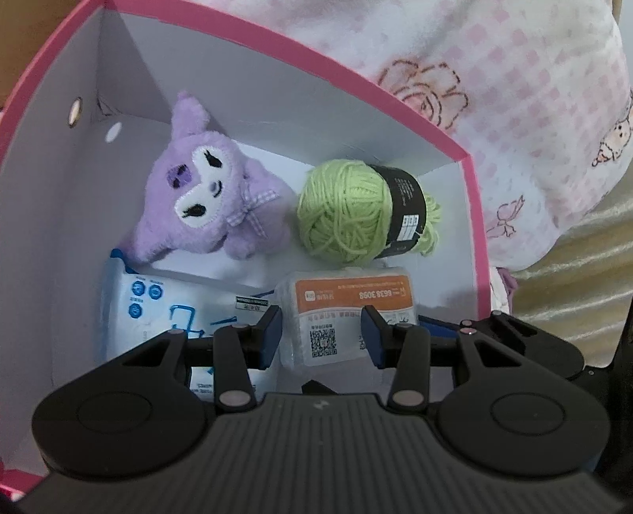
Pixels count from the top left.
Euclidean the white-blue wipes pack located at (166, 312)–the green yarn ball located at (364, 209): 134 millimeters.
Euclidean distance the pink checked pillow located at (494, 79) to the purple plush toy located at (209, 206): 241 millimeters.
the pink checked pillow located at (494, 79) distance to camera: 187 millimeters.
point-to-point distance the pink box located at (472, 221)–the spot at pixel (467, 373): 180 millimeters.
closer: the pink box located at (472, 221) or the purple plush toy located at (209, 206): The purple plush toy.
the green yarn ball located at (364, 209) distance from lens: 187 millimeters.
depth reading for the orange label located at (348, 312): 163 millimeters.
